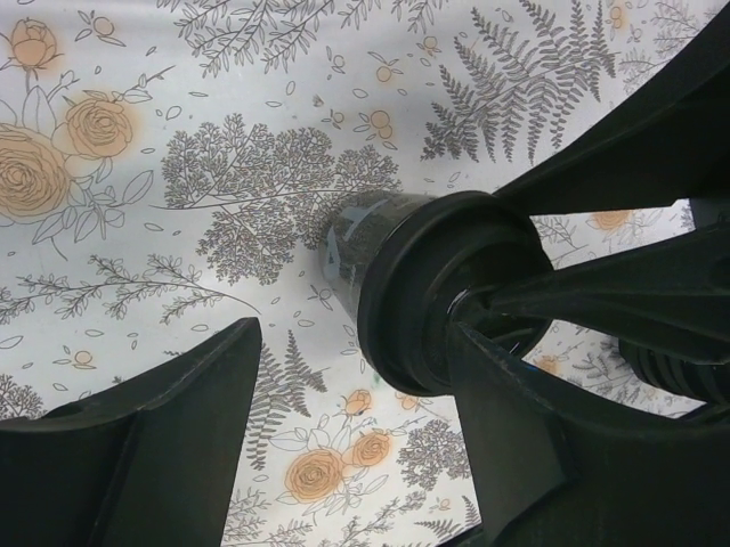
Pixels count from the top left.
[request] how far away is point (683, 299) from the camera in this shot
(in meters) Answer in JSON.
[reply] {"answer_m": 0.140}
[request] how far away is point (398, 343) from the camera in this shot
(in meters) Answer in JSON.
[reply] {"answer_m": 0.162}
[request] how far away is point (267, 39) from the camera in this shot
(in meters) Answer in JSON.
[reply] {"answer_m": 0.222}
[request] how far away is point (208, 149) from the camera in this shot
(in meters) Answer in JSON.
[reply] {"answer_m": 0.225}
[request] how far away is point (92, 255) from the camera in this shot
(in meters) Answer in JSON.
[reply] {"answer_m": 0.218}
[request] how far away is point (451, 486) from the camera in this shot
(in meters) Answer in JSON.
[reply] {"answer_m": 0.343}
